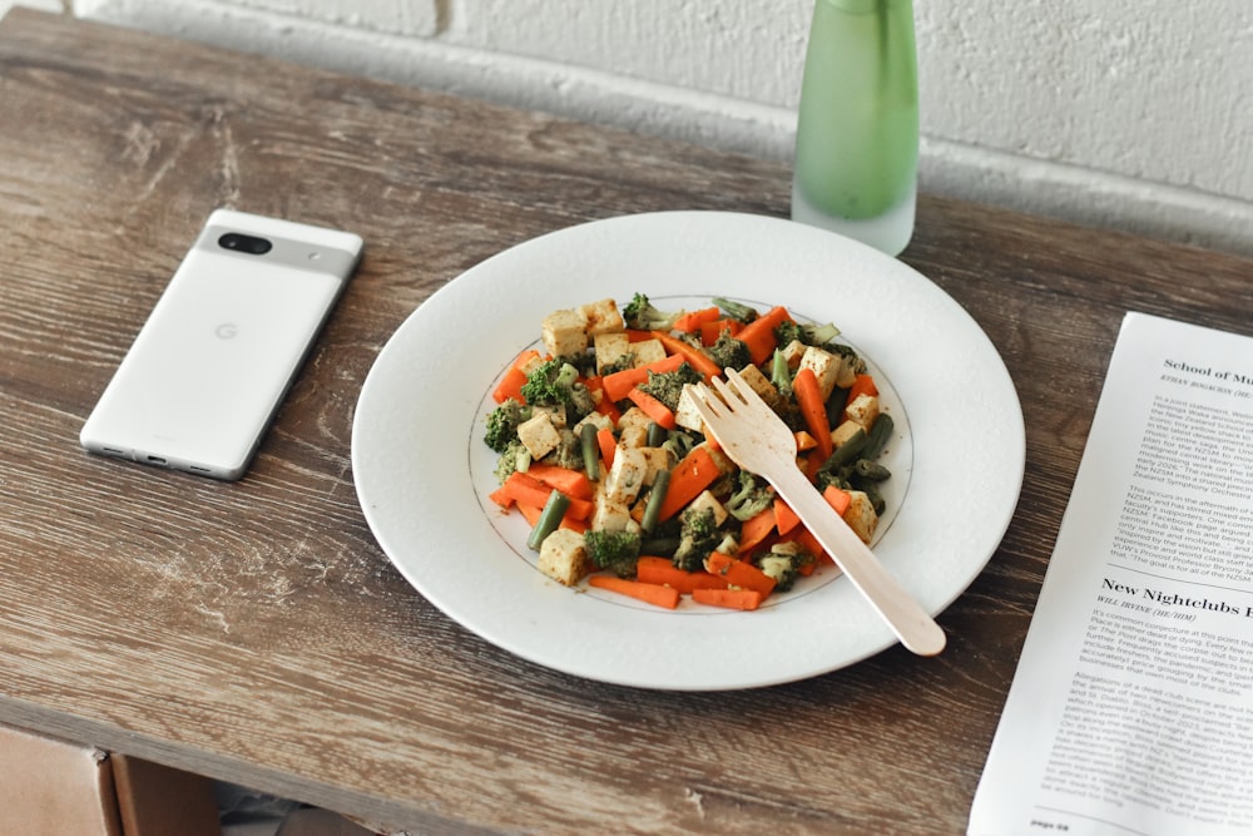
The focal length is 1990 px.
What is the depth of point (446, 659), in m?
0.820
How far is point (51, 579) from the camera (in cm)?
85.0
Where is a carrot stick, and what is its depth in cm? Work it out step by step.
Pixel: (539, 494)
Edge pixels: (501, 485), (590, 512)
Span in the image = √((590 - 501)² + (512 - 485)²) = 93 px
Actual span ≈ 3.9 cm
Depth = focal length × actual span / span in the image = 1990 × 3.9 / 93 = 83.5 cm
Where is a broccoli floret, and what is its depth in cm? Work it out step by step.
Pixel: (559, 389)
Edge pixels: (531, 372), (593, 409)
Span in the image = √((593 - 531)² + (409 - 372)²) = 72 px
Actual span ≈ 3.1 cm
Depth = focal length × actual span / span in the image = 1990 × 3.1 / 72 = 85.7 cm
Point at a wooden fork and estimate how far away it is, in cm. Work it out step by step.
Pixel: (805, 499)
Edge pixels: (704, 384), (935, 652)
Span in the image = √((935 - 704)² + (652 - 384)²) = 354 px
Actual span ≈ 14.6 cm
Depth = focal length × actual span / span in the image = 1990 × 14.6 / 354 = 82.1 cm
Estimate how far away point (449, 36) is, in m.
1.141
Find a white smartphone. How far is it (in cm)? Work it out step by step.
Pixel: (222, 345)
Edge pixels: (134, 460), (312, 227)
Span in the image = √((312 - 134)² + (460 - 227)²) = 293 px
Actual span ≈ 13.8 cm
Depth = focal length × actual span / span in the image = 1990 × 13.8 / 293 = 93.7 cm
